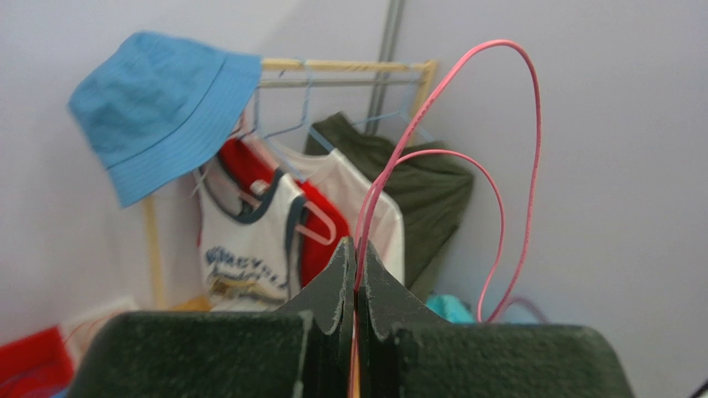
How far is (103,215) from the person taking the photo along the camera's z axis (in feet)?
2.088

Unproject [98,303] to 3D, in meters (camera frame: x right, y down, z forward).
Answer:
(-0.517, 0.201, 0.703)

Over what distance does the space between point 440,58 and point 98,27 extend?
0.637m

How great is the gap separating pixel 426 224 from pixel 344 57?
439mm

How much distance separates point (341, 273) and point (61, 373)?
83.5cm

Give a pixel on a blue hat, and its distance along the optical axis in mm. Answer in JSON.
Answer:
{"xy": [158, 108], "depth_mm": 419}

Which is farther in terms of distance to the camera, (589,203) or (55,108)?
(589,203)

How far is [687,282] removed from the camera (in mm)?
575

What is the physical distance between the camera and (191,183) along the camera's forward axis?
729 millimetres

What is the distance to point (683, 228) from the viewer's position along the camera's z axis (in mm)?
562

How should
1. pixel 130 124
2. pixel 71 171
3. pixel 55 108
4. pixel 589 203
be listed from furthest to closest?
pixel 589 203 → pixel 71 171 → pixel 55 108 → pixel 130 124

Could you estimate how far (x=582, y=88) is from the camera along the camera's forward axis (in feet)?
2.038

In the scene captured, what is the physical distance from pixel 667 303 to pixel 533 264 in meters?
0.222

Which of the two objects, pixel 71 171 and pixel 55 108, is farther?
pixel 71 171

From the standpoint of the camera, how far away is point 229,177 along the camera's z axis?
0.632m

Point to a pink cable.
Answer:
[536,141]

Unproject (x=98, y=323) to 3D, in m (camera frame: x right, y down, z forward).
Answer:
(-0.514, 0.238, 0.700)

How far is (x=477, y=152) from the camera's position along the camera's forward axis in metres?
0.793

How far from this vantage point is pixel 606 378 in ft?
0.096

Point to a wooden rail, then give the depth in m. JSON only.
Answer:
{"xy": [349, 64], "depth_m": 0.636}
